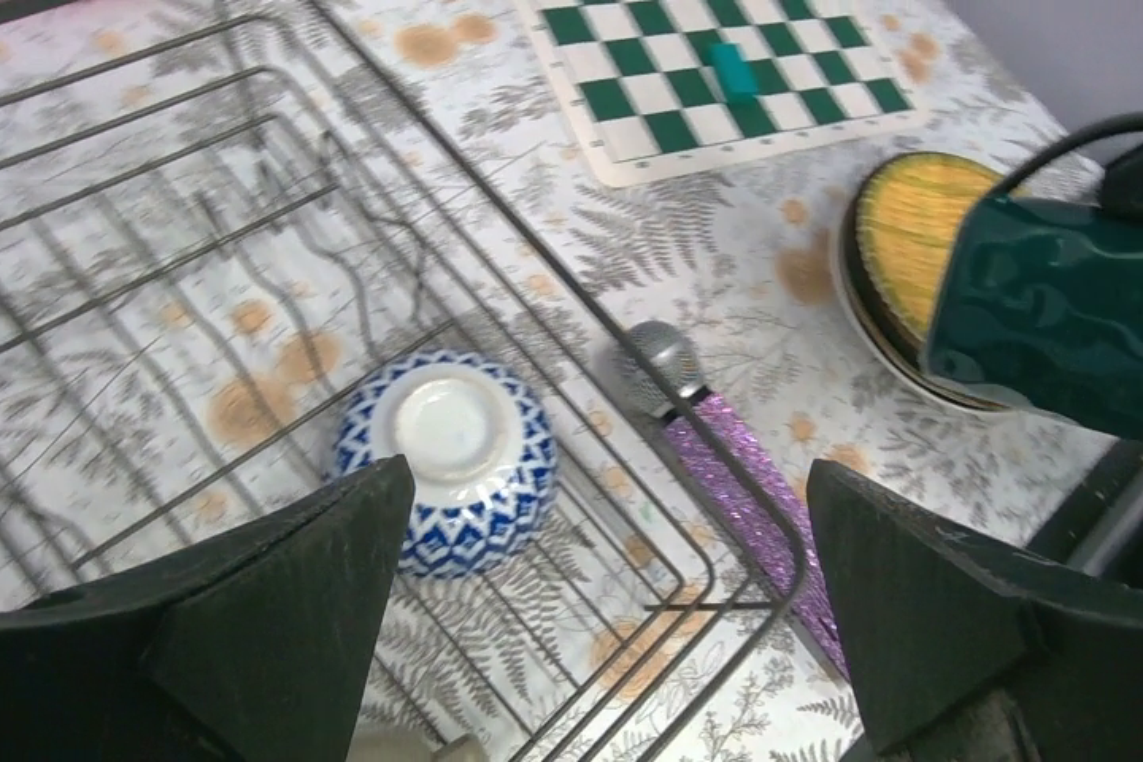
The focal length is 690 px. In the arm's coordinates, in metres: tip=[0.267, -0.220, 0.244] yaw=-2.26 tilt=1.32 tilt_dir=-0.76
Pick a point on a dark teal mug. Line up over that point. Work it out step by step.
Dark teal mug: pixel (1083, 289)
Spot straight below the gripper: (491, 608)
Error right in the image ≈ 0.181 m
Error up in the image ≈ 0.089 m
Image right, in the arm's axes = (cos(yaw), sin(yaw)) = (cos(-2.26), sin(-2.26)) = (-0.636, -0.772)
Image up, in the arm's axes = (-sin(yaw), cos(yaw)) = (0.772, -0.636)
Move = error right × image right + error up × image up = 0.181 × (-0.636, -0.772) + 0.089 × (0.772, -0.636) = (-0.046, -0.196) m
New position = tip + move = (0.267, -0.220) + (-0.046, -0.196) = (0.221, -0.416) m
Length of the move = √((-0.046)² + (-0.196)²) = 0.201 m
Lined up already (within 0.02 m)? 0.201 ≥ 0.02, so no
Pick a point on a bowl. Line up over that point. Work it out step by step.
Bowl: pixel (443, 408)
Spot straight below the gripper: (491, 608)
Error right in the image ≈ -0.035 m
Error up in the image ≈ 0.074 m
Image right, in the arm's axes = (cos(yaw), sin(yaw)) = (cos(-2.26), sin(-2.26)) = (-0.636, -0.772)
Image up, in the arm's axes = (-sin(yaw), cos(yaw)) = (0.772, -0.636)
Move = error right × image right + error up × image up = -0.035 × (-0.636, -0.772) + 0.074 × (0.772, -0.636) = (0.079, -0.020) m
New position = tip + move = (0.267, -0.220) + (0.079, -0.020) = (0.346, -0.240) m
Length of the move = √(0.079² + (-0.020)²) = 0.081 m
Lined up already (within 0.02 m)? 0.081 ≥ 0.02, so no
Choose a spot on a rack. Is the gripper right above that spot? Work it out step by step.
Rack: pixel (205, 250)
Spot straight below the gripper: (491, 608)
Error right in the image ≈ -0.172 m
Error up in the image ≈ 0.179 m
Image right, in the arm's axes = (cos(yaw), sin(yaw)) = (cos(-2.26), sin(-2.26)) = (-0.636, -0.772)
Image up, in the arm's axes = (-sin(yaw), cos(yaw)) = (0.772, -0.636)
Move = error right × image right + error up × image up = -0.172 × (-0.636, -0.772) + 0.179 × (0.772, -0.636) = (0.248, 0.019) m
New position = tip + move = (0.267, -0.220) + (0.248, 0.019) = (0.515, -0.201) m
Length of the move = √(0.248² + 0.019²) = 0.249 m
Lined up (within 0.02 m)? 0.249 ≥ 0.02, so no
